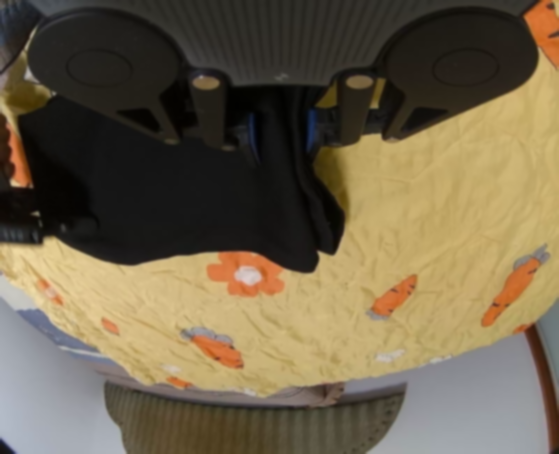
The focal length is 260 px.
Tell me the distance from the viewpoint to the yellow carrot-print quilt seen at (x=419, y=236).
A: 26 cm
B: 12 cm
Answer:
A
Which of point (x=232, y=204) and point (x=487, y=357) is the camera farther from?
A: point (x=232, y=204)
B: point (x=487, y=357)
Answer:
B
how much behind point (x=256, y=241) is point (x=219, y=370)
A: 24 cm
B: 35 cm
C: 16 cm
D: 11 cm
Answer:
B
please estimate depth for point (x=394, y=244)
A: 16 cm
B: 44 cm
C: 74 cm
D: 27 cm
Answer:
D
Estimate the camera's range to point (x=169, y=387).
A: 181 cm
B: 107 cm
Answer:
B
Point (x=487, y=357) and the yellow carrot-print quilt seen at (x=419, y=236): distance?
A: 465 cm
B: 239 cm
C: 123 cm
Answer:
C
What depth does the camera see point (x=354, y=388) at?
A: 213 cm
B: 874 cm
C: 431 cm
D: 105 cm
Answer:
D
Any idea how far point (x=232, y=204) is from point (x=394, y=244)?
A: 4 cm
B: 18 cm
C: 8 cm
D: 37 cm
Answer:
B
